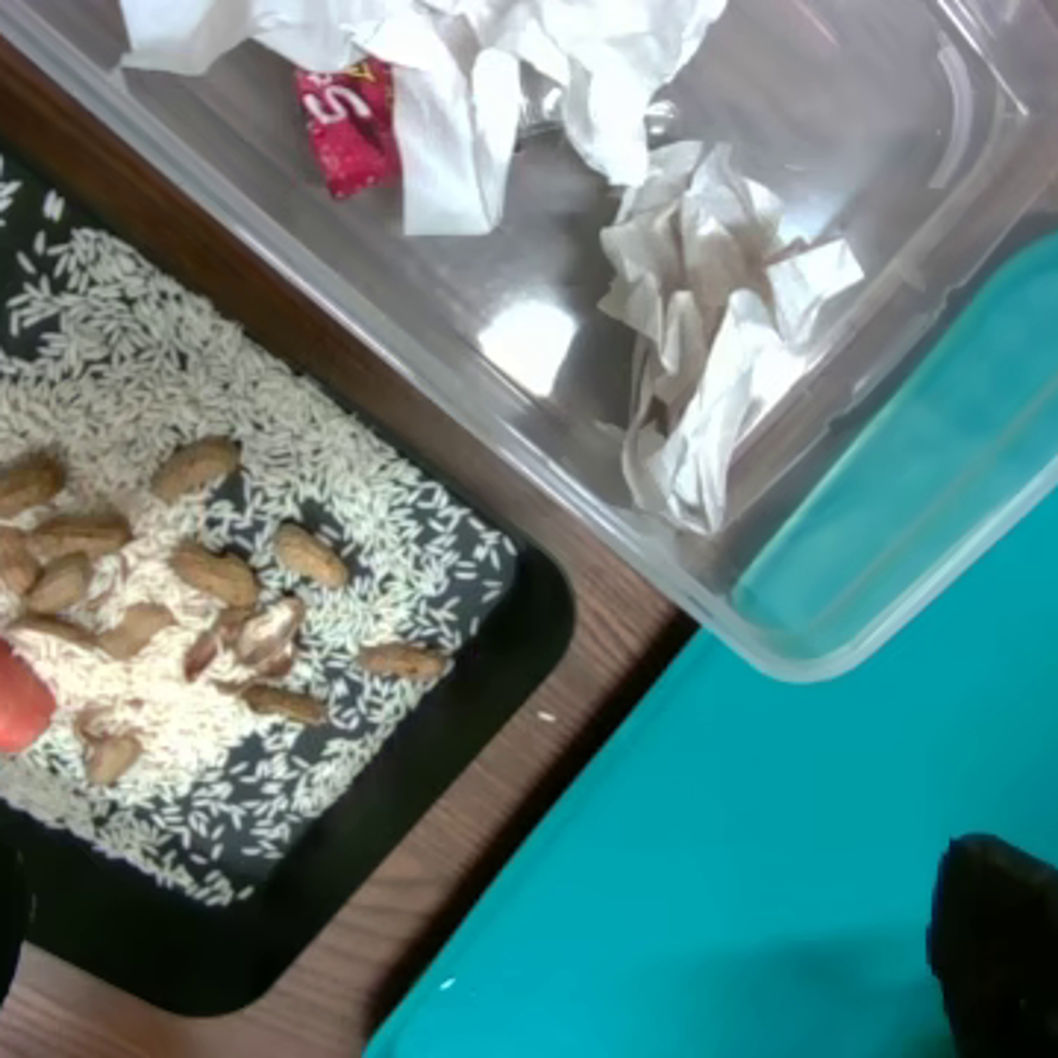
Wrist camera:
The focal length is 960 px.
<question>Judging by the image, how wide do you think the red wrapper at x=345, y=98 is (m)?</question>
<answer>0.020 meters.</answer>
